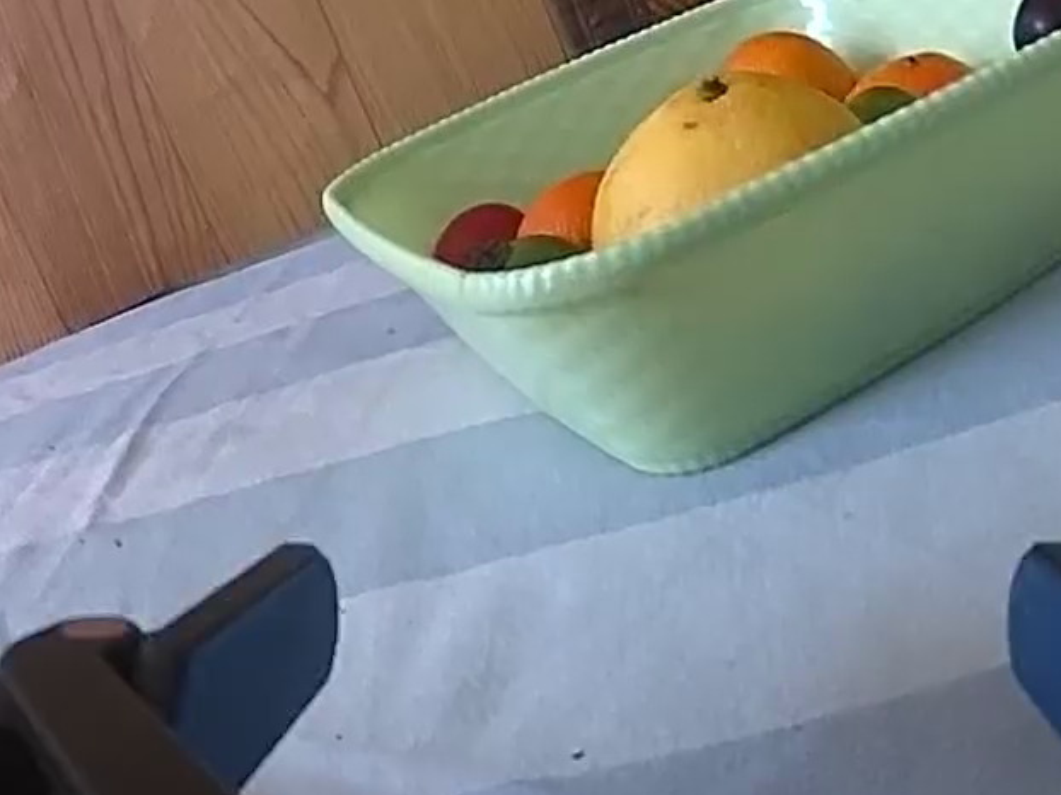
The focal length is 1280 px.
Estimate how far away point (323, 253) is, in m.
0.524
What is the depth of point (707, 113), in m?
0.244
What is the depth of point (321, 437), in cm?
32.0
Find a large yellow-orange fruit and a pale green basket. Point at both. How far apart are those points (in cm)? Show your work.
Large yellow-orange fruit: pixel (718, 133), depth ≈ 24.0 cm
Pale green basket: pixel (710, 333), depth ≈ 22.4 cm
Difference across the image ≈ 3.7 cm
Depth difference = 24.0 - 22.4 = 1.6 cm
Distance = √(difference across the image² + depth difference²) = √(3.7² + 1.6²) = 4.0 cm
